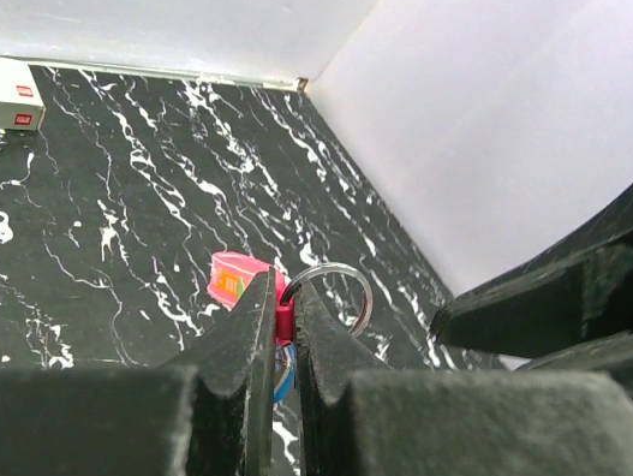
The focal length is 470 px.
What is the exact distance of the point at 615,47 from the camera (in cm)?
59.2

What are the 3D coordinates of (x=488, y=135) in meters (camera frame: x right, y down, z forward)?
(0.249, -0.149, 0.693)

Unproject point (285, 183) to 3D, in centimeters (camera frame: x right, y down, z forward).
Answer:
(-4.1, -7.0, 60.5)

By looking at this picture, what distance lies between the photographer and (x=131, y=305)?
0.368 m

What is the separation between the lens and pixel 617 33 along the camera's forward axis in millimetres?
588

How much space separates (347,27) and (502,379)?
825 mm

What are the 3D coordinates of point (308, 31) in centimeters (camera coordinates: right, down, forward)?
(-1.3, -32.1, 72.6)

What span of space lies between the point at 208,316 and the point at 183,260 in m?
0.059

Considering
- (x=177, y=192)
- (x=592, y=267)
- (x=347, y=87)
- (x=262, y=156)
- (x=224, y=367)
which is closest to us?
(x=224, y=367)

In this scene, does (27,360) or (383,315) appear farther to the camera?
(383,315)

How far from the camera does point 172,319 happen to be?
1.256 feet

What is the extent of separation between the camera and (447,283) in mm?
752

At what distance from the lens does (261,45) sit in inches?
27.10

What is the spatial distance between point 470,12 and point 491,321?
643 millimetres

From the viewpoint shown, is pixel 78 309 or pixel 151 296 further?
pixel 151 296

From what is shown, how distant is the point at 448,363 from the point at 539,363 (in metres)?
0.465

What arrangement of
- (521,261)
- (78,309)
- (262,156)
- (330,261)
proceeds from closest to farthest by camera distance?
(78,309)
(330,261)
(262,156)
(521,261)

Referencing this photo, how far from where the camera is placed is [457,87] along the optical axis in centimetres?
70.8

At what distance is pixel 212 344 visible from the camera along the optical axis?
0.292 ft

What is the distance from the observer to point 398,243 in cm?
69.3

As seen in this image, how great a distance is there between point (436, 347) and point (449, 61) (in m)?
0.418

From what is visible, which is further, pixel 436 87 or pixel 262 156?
pixel 436 87

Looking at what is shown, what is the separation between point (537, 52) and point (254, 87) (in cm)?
39.8
